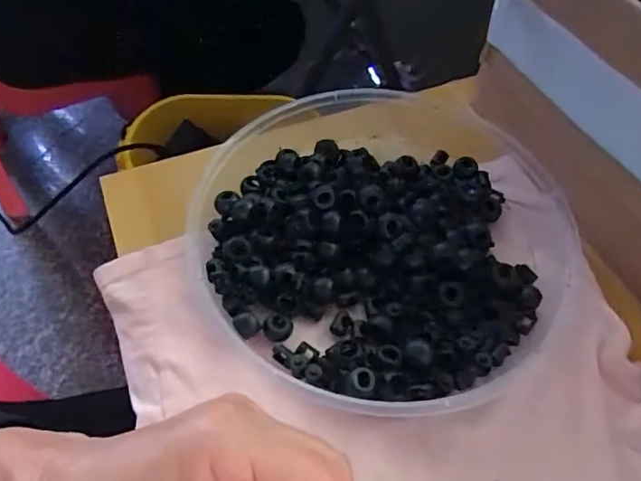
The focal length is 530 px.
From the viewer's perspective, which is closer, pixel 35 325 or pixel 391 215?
pixel 391 215

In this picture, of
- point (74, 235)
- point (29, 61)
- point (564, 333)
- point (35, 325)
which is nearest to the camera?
point (564, 333)

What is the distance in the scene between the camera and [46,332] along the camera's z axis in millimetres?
866

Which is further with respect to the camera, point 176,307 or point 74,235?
point 74,235

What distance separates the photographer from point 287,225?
34.3 centimetres

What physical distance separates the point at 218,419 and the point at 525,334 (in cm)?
19.9

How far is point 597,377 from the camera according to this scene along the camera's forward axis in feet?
1.022

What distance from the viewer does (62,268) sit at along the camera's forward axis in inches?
36.96

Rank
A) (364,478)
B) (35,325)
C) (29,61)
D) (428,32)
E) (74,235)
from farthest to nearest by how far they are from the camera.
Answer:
1. (428,32)
2. (74,235)
3. (35,325)
4. (29,61)
5. (364,478)

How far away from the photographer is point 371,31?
1.132 metres

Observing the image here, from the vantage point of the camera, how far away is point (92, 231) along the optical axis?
988 mm

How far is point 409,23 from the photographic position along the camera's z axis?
44.04 inches

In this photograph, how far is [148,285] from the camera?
0.342 m

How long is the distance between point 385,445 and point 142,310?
0.166 m

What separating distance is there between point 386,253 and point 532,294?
92 millimetres

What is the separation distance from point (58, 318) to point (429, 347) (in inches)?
29.99

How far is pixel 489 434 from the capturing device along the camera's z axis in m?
0.291

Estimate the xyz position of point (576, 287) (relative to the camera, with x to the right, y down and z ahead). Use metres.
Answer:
(0.159, 0.029, 0.334)

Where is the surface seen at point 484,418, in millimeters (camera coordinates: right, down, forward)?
(90, 98, 295)

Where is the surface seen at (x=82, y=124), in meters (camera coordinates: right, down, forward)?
(-0.531, -0.260, 1.184)

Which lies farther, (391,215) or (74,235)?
(74,235)

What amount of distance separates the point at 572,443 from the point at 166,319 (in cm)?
24.4

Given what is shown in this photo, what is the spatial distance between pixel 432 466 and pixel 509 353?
8.2cm
